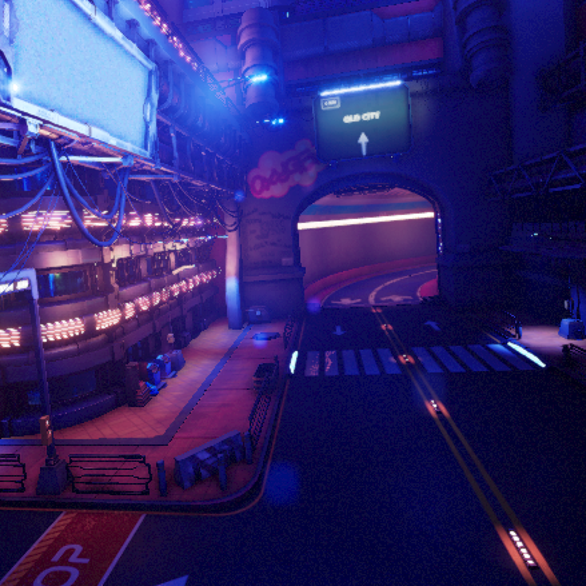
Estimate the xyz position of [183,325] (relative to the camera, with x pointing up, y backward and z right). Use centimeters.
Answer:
(-232, -3178, -839)

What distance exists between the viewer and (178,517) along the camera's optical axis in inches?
496

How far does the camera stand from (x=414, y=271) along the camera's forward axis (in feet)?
214

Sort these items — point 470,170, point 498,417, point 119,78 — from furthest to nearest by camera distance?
point 470,170 > point 498,417 > point 119,78

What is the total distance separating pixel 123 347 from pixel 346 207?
4398 cm

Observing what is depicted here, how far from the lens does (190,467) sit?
13.8 m

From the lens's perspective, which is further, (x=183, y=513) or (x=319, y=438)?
(x=319, y=438)

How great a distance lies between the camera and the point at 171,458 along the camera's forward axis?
1541cm

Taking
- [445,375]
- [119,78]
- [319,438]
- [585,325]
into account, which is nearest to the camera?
[119,78]

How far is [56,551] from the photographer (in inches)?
446

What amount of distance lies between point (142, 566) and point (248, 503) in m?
3.37

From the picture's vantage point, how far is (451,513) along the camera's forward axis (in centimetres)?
1251

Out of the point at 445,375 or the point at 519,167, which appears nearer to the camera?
the point at 445,375

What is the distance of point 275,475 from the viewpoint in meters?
14.5

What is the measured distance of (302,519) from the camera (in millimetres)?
12377

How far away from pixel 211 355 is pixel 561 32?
33.0 meters

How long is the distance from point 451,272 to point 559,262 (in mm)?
8597

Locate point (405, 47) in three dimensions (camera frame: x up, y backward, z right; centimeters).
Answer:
(2100, -3591, 937)

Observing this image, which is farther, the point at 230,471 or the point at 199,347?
the point at 199,347

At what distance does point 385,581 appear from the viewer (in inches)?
407

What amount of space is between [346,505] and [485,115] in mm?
32538

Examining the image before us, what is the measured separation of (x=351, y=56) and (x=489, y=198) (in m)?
16.6

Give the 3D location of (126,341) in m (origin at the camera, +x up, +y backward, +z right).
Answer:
(-2.43, -21.57, -8.72)
